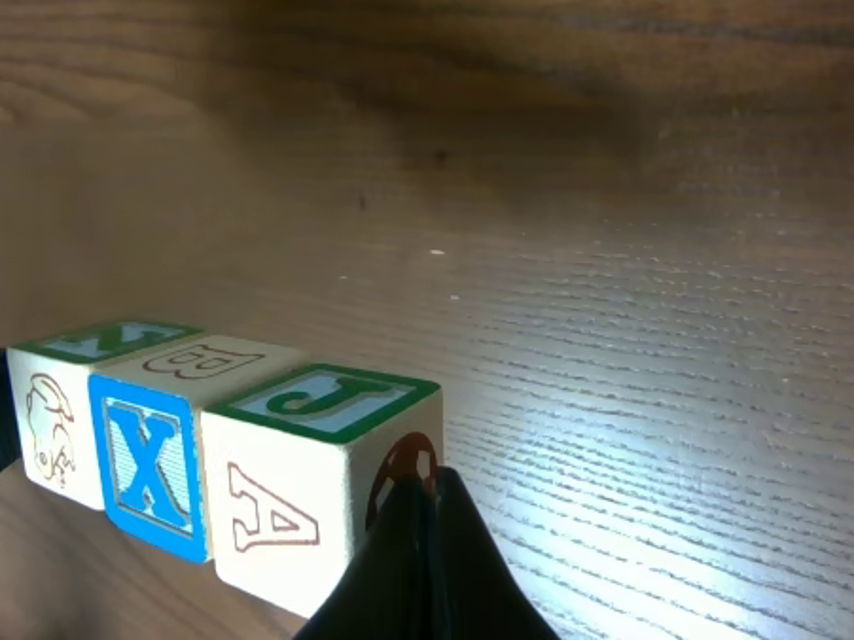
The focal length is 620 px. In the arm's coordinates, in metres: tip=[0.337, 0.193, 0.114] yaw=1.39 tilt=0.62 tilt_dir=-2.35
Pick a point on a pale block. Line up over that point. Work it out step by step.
Pale block: pixel (52, 364)
Spot straight below the gripper: (604, 375)
Gap right in the picture ≈ -0.071 m
Gap up in the picture ≈ 0.020 m
Picture right, in the arm's axes = (cos(yaw), sin(yaw)) = (cos(1.39), sin(1.39)) = (0.180, 0.984)
Picture up, in the arm's axes = (-sin(yaw), cos(yaw)) = (-0.984, 0.180)
Move = gap right × picture right + gap up × picture up = -0.071 × (0.180, 0.984) + 0.020 × (-0.984, 0.180) = (-0.032, -0.066) m
Goal = tip + move = (0.337, 0.193) + (-0.032, -0.066) = (0.305, 0.127) m
Distance to move = √((-0.032)² + (-0.066)²) = 0.073 m
Lined up before the move (within 0.02 m)? 0.073 ≥ 0.02, so no
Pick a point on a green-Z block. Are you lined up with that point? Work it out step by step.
Green-Z block: pixel (326, 402)
Spot straight below the gripper: (604, 375)
Gap right in the picture ≈ -0.015 m
Gap up in the picture ≈ 0.018 m (as if seen from straight overhead; perspective puts the point's pixel below the landing spot)
Picture right, in the arm's axes = (cos(yaw), sin(yaw)) = (cos(1.39), sin(1.39)) = (0.180, 0.984)
Picture up, in the arm's axes = (-sin(yaw), cos(yaw)) = (-0.984, 0.180)
Move = gap right × picture right + gap up × picture up = -0.015 × (0.180, 0.984) + 0.018 × (-0.984, 0.180) = (-0.020, -0.012) m
Goal = tip + move = (0.337, 0.193) + (-0.020, -0.012) = (0.317, 0.181) m
Distance to move = √((-0.020)² + (-0.012)²) = 0.023 m
Lined up (within 0.02 m)? 0.023 ≥ 0.02, so no
